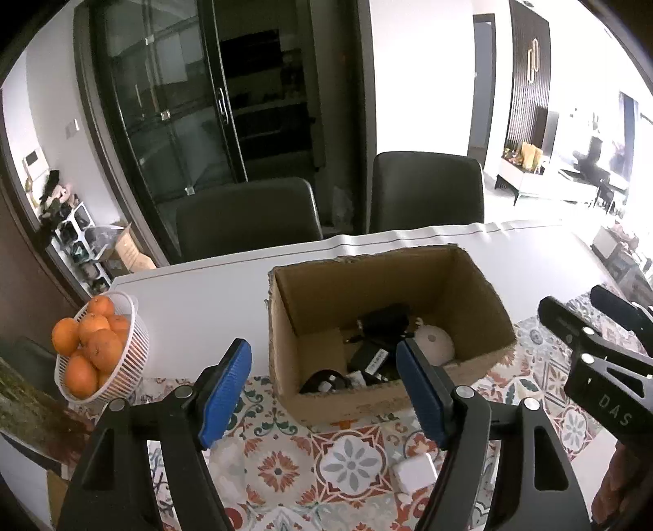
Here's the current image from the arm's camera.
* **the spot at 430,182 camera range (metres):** 0.664
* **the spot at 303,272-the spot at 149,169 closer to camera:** spot at 303,272
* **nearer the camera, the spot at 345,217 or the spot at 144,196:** spot at 144,196
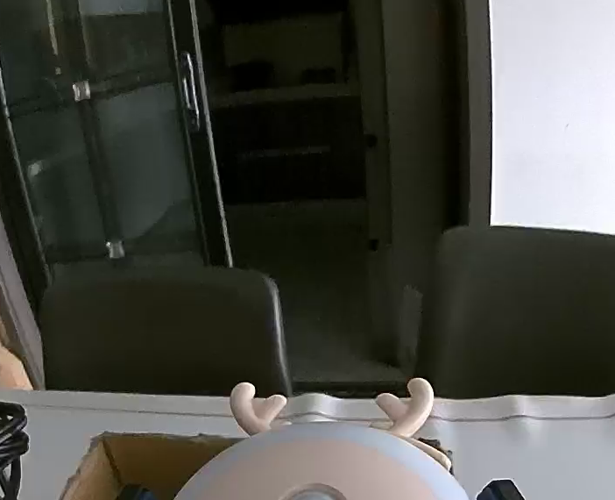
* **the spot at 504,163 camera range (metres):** 1.269
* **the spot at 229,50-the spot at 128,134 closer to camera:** spot at 128,134
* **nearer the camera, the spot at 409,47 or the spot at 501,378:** spot at 501,378
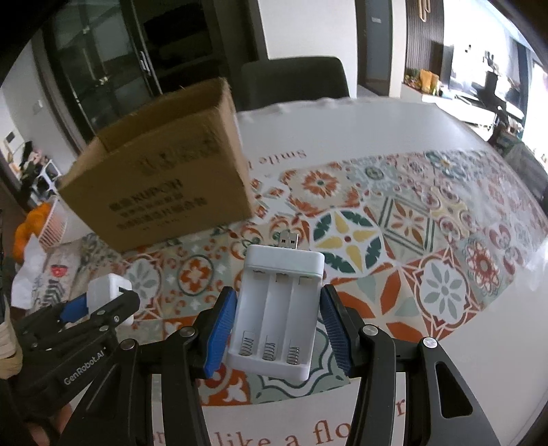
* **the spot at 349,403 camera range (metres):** 0.138
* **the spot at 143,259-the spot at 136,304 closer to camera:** spot at 136,304
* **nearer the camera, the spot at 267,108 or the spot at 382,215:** spot at 382,215
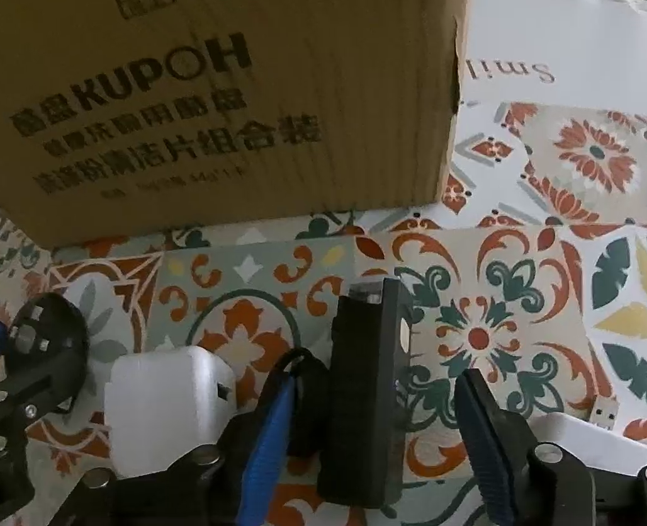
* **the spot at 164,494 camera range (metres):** 0.066
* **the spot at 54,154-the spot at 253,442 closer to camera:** spot at 253,442
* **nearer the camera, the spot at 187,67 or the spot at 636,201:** spot at 187,67
